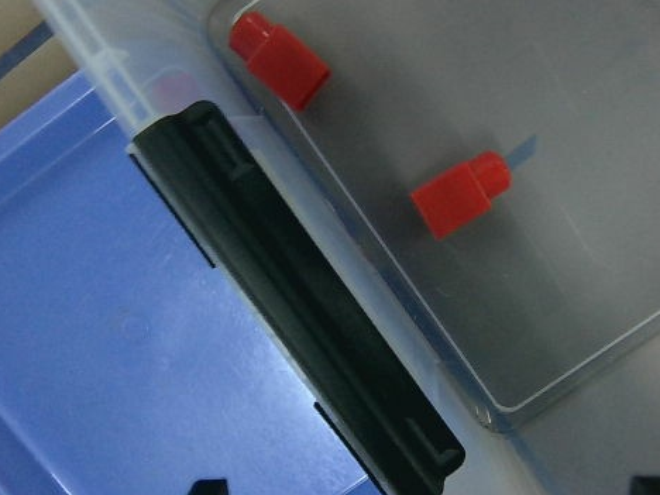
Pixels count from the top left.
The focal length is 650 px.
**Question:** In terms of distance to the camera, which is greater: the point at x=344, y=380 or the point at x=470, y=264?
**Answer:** The point at x=470, y=264 is farther.

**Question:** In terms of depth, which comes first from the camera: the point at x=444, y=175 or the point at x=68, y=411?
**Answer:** The point at x=444, y=175, by the look of it.

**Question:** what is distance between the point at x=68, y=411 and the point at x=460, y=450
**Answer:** I get 28.7 cm.

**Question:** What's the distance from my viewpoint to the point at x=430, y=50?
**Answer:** That's 39.7 cm.

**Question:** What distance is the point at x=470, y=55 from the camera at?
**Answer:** Roughly 39.6 cm from the viewpoint.

